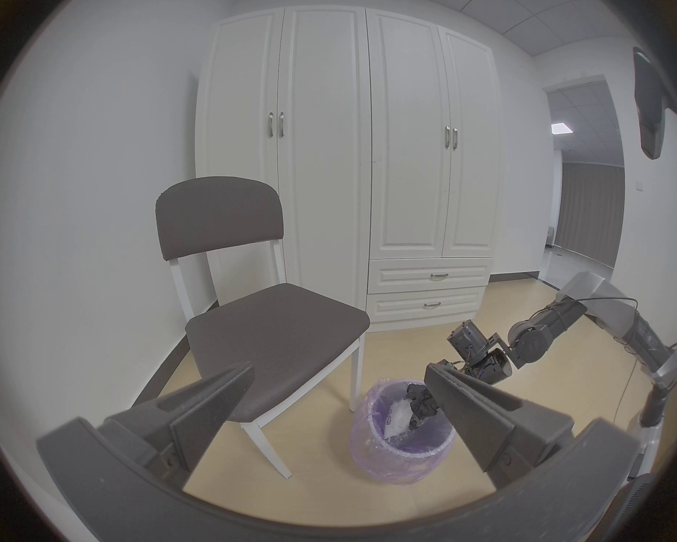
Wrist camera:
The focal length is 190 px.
Q1. depth from camera for the point at (223, 123)
(Unit: cm) Digits only.
A1. 61.7

Q2. So how far away from us is the point at (363, 379) in this picture? (Unit: cm) Digits only.
A2. 76.1

Q3. Is the point at (219, 347) or the point at (249, 147) the nearer one?
A3. point at (219, 347)

